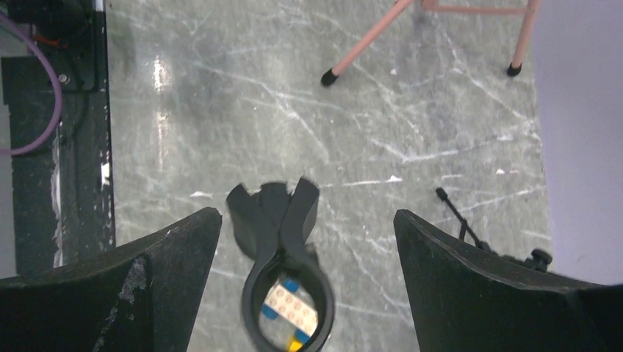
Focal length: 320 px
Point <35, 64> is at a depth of 43.3 cm.
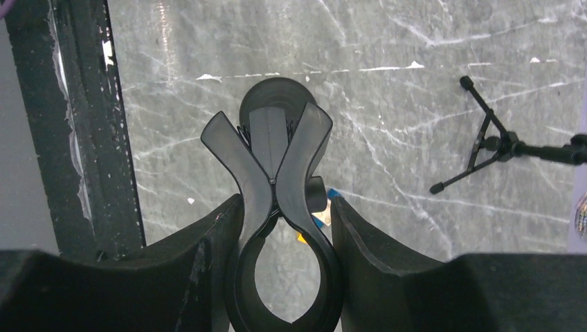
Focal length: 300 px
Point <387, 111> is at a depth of 45.1 cm.
